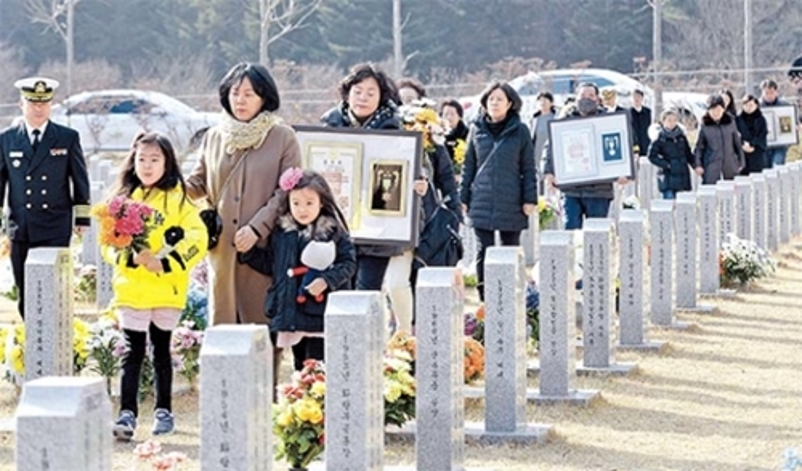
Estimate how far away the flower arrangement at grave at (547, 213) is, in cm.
2193.8
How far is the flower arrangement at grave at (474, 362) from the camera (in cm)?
1221.1
